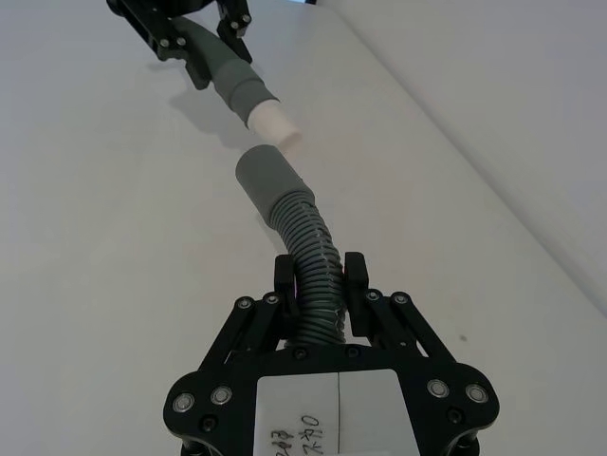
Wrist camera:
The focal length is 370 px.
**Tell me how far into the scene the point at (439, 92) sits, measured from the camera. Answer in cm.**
49.6 cm

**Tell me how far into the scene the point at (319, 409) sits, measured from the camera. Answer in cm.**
10.2 cm

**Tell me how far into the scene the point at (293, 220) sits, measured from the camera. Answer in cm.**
17.8 cm

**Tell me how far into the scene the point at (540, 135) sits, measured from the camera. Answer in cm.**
39.3 cm

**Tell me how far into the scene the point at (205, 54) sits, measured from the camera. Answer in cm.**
25.8 cm

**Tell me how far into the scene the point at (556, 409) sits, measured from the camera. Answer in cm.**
27.1 cm

